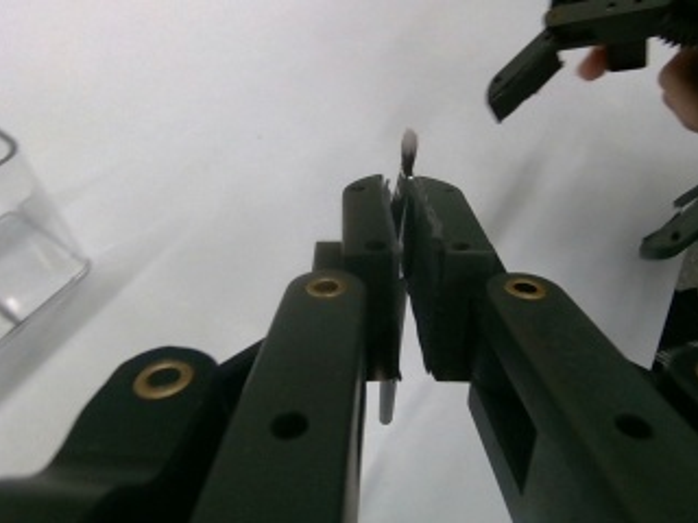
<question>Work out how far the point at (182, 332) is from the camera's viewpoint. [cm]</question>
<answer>Roughly 23.9 cm</answer>
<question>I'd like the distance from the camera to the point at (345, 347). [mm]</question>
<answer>Roughly 67 mm</answer>
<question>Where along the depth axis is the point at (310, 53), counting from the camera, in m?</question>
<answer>Roughly 0.358 m</answer>
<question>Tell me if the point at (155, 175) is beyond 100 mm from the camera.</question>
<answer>Yes</answer>
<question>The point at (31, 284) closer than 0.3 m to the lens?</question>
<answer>Yes</answer>
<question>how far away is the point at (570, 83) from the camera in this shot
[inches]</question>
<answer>Roughly 15.3 in</answer>
